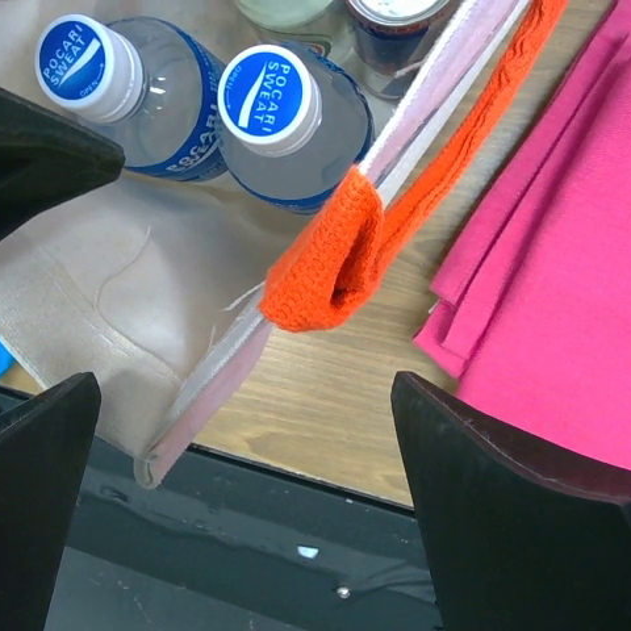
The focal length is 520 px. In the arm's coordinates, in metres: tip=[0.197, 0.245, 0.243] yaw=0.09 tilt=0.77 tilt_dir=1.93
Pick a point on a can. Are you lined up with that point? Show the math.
Can: pixel (396, 32)
Spot straight below the gripper: (242, 386)
Error right in the image ≈ 0.040 m
Error up in the image ≈ 0.130 m
Image right, in the arm's axes = (cos(yaw), sin(yaw)) = (cos(0.09), sin(0.09)) = (0.996, 0.090)
Image up, in the arm's axes = (-sin(yaw), cos(yaw)) = (-0.090, 0.996)
Move = error right * image right + error up * image up = 0.040 * (0.996, 0.090) + 0.130 * (-0.090, 0.996) = (0.028, 0.133) m
Target = tip + move = (0.197, 0.245) + (0.028, 0.133) = (0.225, 0.378) m
Length of the move = sqrt(0.028^2 + 0.133^2) = 0.136 m
Lined up (within 0.02 m)? 0.136 >= 0.02, so no
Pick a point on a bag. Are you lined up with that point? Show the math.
Bag: pixel (130, 283)
Spot straight below the gripper: (242, 386)
Error right in the image ≈ -0.046 m
Error up in the image ≈ 0.027 m
Image right, in the arm's axes = (cos(yaw), sin(yaw)) = (cos(0.09), sin(0.09)) = (0.996, 0.090)
Image up, in the arm's axes = (-sin(yaw), cos(yaw)) = (-0.090, 0.996)
Move = error right * image right + error up * image up = -0.046 * (0.996, 0.090) + 0.027 * (-0.090, 0.996) = (-0.048, 0.023) m
Target = tip + move = (0.197, 0.245) + (-0.048, 0.023) = (0.149, 0.268) m
Length of the move = sqrt((-0.048)^2 + 0.023^2) = 0.053 m
Lined up (within 0.02 m)? 0.053 >= 0.02, so no
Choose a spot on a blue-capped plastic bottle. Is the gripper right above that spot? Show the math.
Blue-capped plastic bottle: pixel (136, 78)
Spot straight below the gripper: (242, 386)
Error right in the image ≈ -0.048 m
Error up in the image ≈ 0.099 m
Image right, in the arm's axes = (cos(yaw), sin(yaw)) = (cos(0.09), sin(0.09)) = (0.996, 0.090)
Image up, in the arm's axes = (-sin(yaw), cos(yaw)) = (-0.090, 0.996)
Move = error right * image right + error up * image up = -0.048 * (0.996, 0.090) + 0.099 * (-0.090, 0.996) = (-0.057, 0.094) m
Target = tip + move = (0.197, 0.245) + (-0.057, 0.094) = (0.140, 0.339) m
Length of the move = sqrt((-0.057)^2 + 0.094^2) = 0.110 m
Lined up (within 0.02 m)? 0.110 >= 0.02, so no
